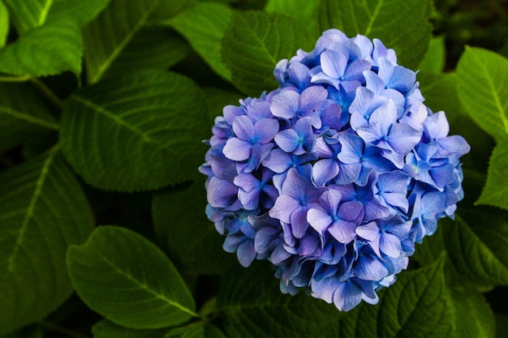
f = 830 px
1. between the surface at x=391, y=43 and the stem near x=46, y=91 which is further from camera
The stem near x=46, y=91.
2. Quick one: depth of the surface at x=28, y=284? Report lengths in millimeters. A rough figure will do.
535 millimeters.
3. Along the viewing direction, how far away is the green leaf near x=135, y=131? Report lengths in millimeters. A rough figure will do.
529 millimeters.
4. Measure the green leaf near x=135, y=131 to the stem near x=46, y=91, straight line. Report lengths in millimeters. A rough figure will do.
85 millimeters.
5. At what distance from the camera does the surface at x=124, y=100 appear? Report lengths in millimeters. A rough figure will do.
544 millimeters.
